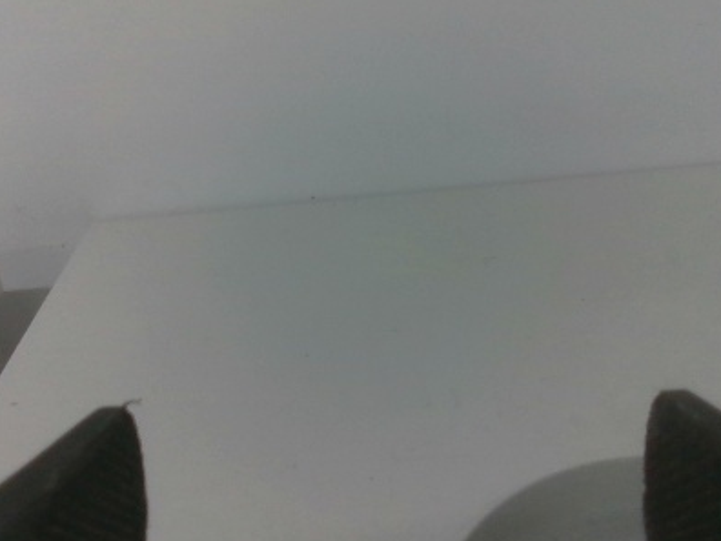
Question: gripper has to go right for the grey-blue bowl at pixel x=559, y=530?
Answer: yes

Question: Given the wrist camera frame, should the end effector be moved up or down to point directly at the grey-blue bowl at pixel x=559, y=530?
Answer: down

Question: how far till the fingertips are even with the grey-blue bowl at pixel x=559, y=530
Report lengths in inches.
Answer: around 6.8 inches

